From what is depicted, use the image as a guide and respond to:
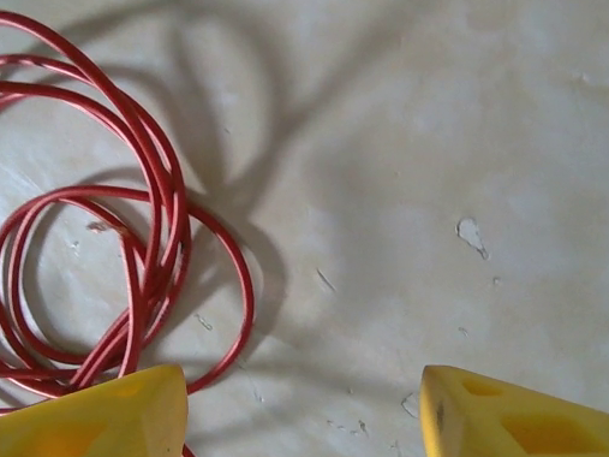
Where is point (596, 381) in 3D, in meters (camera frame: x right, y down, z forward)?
(0.079, 0.041, 0.128)

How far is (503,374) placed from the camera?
0.438 feet

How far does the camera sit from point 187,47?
0.132 metres

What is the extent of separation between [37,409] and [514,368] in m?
0.117

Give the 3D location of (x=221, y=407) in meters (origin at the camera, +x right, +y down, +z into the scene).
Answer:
(-0.027, 0.059, 0.157)

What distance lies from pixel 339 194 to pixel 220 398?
0.260 feet

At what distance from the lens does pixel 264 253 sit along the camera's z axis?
0.463 feet

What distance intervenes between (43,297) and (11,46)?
0.274 ft

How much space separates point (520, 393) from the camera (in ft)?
0.257

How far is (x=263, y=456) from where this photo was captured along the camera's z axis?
0.518 ft

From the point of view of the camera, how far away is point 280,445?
0.156m

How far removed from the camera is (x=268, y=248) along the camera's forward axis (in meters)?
0.141

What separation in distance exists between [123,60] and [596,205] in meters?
0.136

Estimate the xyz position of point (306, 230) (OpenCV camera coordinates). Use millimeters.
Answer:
(1, 0, 137)

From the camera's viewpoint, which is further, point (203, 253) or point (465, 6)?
point (203, 253)

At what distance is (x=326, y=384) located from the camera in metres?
0.147

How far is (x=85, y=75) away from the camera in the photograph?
0.125 meters

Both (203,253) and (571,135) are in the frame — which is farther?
(203,253)

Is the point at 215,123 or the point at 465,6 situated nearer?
the point at 465,6

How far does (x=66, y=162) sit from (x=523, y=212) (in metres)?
0.137
